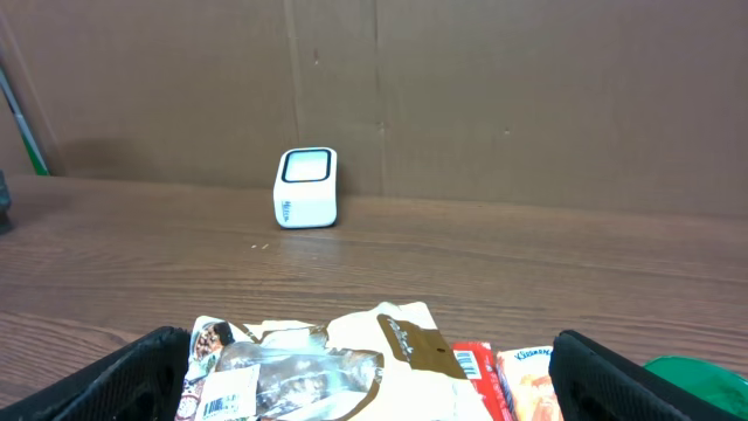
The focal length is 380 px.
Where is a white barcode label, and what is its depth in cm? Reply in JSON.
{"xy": [229, 390], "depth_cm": 26.0}
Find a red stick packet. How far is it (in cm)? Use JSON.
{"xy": [473, 354], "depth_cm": 31.9}
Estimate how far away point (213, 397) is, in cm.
25.6
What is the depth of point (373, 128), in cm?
61.5
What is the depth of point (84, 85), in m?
0.76
